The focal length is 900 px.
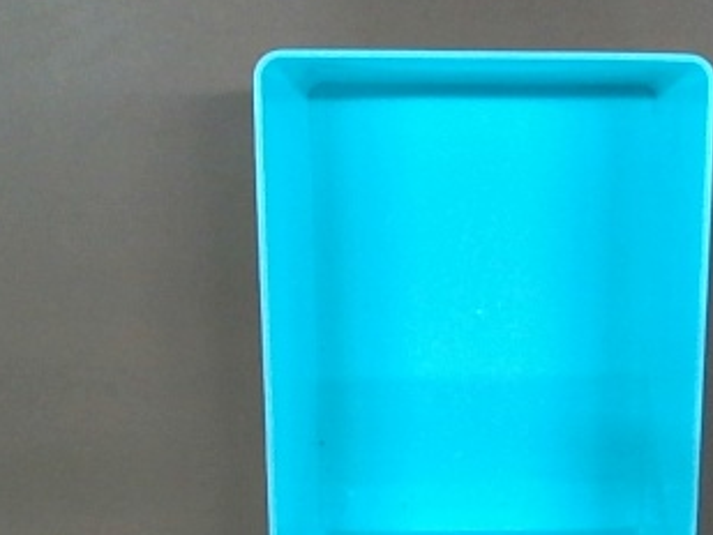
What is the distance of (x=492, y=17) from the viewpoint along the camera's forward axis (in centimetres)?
55.0

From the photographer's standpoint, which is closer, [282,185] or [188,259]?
[282,185]

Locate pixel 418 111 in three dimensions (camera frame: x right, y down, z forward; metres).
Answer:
(0.040, -0.098, 0.562)

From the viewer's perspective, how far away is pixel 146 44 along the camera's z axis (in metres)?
0.581

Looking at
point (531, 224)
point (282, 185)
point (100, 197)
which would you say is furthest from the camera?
point (100, 197)

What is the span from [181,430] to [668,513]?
32.0 centimetres

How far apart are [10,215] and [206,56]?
6.41 inches

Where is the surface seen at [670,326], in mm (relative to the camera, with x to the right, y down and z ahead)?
(189, 36, 518)

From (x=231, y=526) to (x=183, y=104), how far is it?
28.0cm

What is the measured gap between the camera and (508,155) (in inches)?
21.96

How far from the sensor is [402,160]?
22.30 inches

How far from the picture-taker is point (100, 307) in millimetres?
609

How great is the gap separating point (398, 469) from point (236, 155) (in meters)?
0.229

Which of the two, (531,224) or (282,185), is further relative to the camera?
(531,224)

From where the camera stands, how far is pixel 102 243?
60.3 cm

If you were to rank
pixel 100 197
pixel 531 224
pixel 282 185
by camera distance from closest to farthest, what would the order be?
pixel 282 185, pixel 531 224, pixel 100 197

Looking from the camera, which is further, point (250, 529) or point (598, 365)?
point (250, 529)

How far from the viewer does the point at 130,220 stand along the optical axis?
1.962 ft

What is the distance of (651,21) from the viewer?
53.7 centimetres

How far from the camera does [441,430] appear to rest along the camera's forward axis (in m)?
0.588

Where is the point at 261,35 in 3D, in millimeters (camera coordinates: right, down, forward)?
(-57, -144, 570)

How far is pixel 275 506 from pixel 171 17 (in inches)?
11.96

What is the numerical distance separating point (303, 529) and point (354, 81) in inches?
10.77
